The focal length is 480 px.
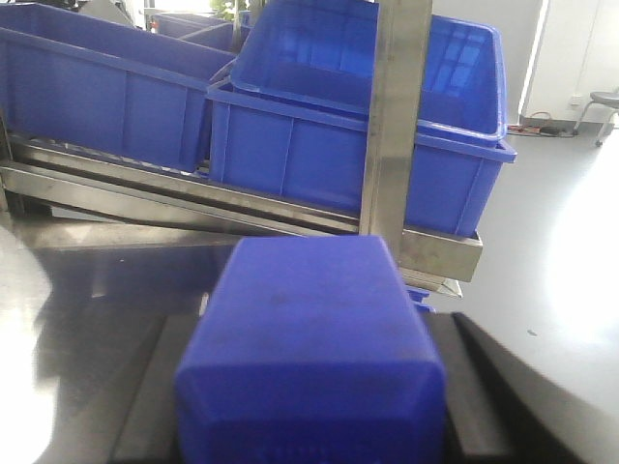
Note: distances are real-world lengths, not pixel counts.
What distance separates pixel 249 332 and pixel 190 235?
659 mm

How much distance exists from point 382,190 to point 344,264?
0.584 m

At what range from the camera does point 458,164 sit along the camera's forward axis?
2.360ft

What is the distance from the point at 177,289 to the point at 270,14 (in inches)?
20.89

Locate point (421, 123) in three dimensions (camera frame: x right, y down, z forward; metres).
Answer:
(0.165, -0.135, 0.699)

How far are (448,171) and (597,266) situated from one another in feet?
5.853

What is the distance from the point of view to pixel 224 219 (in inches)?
29.15

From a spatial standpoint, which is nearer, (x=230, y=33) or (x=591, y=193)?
(x=230, y=33)

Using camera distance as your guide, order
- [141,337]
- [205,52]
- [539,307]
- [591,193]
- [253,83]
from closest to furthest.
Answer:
[141,337], [253,83], [205,52], [539,307], [591,193]

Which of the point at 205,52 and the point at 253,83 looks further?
the point at 205,52

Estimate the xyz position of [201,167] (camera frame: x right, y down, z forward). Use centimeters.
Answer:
(-18.8, -8.4, 84.8)

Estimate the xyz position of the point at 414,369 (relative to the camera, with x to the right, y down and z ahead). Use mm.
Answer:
(16, 23, 72)

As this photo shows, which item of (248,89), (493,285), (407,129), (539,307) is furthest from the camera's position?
(493,285)

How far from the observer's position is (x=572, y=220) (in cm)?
256.6

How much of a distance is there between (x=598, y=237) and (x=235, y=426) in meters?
2.746

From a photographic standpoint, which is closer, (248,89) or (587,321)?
(248,89)

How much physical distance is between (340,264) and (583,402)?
0.051m

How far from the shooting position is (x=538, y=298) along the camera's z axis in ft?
6.193

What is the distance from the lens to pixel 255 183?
77.3cm

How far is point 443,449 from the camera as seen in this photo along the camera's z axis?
8.0 cm

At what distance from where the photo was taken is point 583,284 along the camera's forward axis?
199.1cm

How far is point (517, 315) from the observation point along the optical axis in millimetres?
1778

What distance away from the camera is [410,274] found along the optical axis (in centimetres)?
78.3
